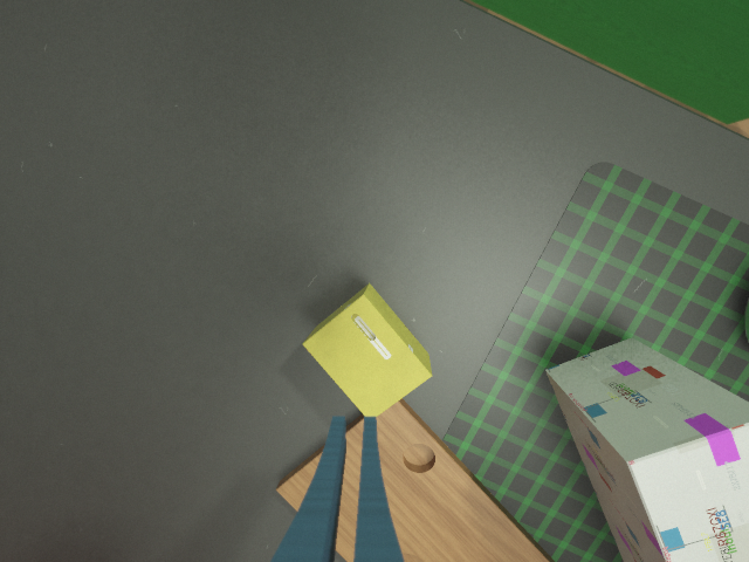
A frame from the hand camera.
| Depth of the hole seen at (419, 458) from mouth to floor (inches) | 0.3 |
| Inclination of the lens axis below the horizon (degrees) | 79 |
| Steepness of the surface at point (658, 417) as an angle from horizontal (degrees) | 90 |
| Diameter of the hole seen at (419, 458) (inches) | 0.9 |
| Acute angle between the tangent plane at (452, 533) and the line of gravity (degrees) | 90 |
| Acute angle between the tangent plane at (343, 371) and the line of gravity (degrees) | 90 |
